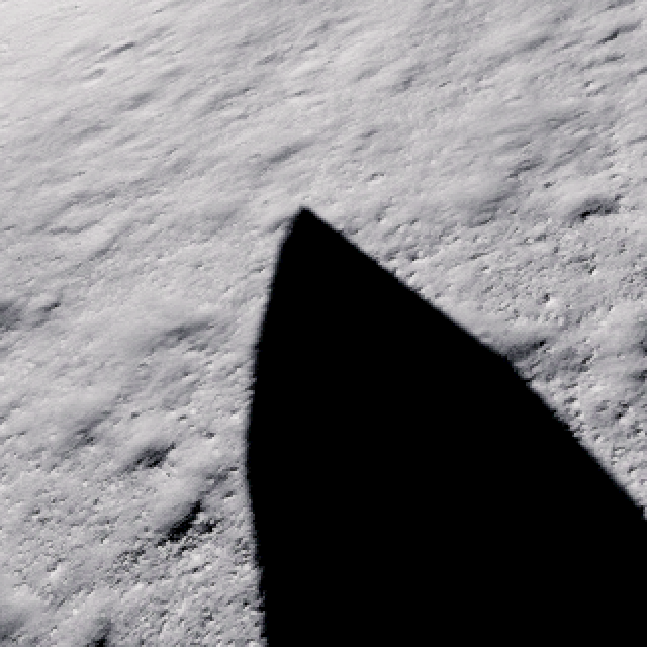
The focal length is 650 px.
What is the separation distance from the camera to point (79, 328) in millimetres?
9414

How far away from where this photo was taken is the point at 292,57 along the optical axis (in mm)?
13424

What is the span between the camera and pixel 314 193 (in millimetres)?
9938

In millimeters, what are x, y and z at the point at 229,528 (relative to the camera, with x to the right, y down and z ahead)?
(-947, 1992, 6302)

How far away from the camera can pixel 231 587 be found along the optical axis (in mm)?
5859

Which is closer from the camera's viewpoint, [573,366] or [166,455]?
[573,366]

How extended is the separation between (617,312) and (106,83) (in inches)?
521

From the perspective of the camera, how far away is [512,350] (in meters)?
6.79

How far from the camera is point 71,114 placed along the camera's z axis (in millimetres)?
14804

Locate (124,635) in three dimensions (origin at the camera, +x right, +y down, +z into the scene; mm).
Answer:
(-1837, 2836, 5816)

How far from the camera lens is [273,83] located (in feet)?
42.5

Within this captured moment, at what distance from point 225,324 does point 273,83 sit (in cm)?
662

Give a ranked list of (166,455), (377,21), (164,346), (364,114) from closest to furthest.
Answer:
(166,455) < (164,346) < (364,114) < (377,21)

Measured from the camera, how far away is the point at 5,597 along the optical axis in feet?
21.2

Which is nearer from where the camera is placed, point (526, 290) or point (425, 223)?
point (526, 290)

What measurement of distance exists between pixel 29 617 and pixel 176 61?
12.6 m

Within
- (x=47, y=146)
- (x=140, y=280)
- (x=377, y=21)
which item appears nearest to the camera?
(x=140, y=280)

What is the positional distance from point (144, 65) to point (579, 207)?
11.6 metres

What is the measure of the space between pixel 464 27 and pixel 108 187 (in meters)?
7.28

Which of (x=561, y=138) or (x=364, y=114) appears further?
(x=364, y=114)

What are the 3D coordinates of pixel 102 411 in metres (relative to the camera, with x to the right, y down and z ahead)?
(-2.84, 1.11, 8.02)

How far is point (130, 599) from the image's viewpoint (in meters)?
6.06

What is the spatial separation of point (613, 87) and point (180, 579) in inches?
328
